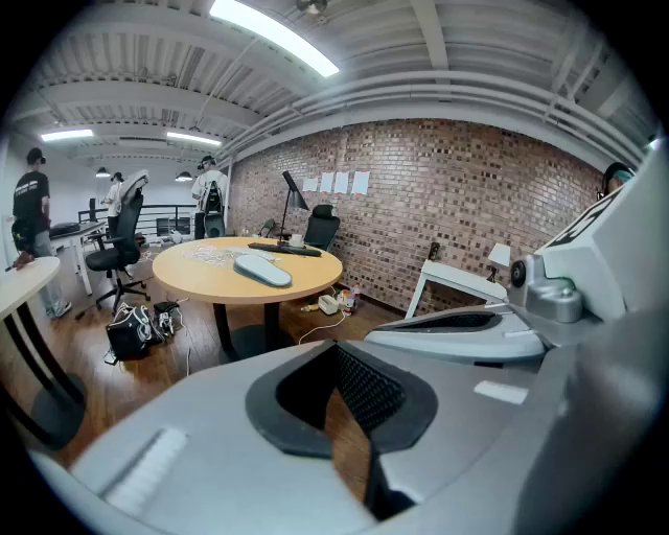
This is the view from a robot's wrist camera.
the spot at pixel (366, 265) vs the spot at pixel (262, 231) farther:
The spot at pixel (262, 231).
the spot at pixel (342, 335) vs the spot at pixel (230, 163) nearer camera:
The spot at pixel (342, 335).
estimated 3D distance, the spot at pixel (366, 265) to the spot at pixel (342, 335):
1.0 meters.
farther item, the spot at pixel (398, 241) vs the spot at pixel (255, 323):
The spot at pixel (398, 241).
